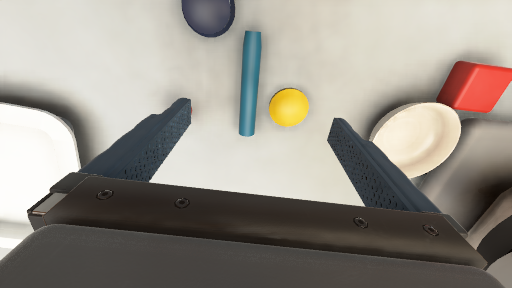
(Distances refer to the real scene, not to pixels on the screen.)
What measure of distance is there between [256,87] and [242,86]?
1.5 cm

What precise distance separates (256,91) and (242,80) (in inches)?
0.76

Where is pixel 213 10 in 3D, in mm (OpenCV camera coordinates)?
(-39, -122, 205)

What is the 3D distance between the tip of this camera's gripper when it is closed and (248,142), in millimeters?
95

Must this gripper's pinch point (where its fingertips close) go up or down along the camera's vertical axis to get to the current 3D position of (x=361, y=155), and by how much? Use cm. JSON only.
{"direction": "down", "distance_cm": 2.9}

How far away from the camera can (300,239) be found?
2.56 inches

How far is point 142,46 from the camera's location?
0.781 feet

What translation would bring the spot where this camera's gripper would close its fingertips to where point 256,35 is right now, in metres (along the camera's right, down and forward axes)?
(-0.005, -0.085, 0.013)

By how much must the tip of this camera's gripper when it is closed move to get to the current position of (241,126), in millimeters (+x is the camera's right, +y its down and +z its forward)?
(-22, 1, 61)

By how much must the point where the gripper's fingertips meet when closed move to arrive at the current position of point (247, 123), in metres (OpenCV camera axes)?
(-0.015, -0.002, 0.056)

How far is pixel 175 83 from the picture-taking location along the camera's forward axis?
0.846ft

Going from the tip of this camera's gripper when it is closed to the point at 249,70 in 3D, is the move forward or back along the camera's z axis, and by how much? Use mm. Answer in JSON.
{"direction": "forward", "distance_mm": 27}

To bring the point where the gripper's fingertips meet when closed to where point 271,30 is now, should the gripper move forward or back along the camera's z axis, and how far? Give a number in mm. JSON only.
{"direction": "forward", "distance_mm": 27}

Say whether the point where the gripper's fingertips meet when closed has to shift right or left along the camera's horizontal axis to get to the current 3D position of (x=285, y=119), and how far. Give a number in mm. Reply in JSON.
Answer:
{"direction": "right", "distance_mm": 30}

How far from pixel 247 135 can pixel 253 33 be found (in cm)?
11.1

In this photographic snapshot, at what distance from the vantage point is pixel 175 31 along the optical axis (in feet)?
0.761

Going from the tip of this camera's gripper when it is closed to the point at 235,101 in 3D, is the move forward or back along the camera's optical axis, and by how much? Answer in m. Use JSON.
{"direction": "forward", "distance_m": 0.063}

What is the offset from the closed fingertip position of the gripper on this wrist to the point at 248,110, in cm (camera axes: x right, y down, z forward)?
(-1.4, -1.6, 4.8)

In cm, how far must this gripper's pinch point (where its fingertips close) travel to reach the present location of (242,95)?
5.7

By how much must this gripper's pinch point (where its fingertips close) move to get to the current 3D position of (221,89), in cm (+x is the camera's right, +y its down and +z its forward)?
(-4.6, -4.2, 5.6)
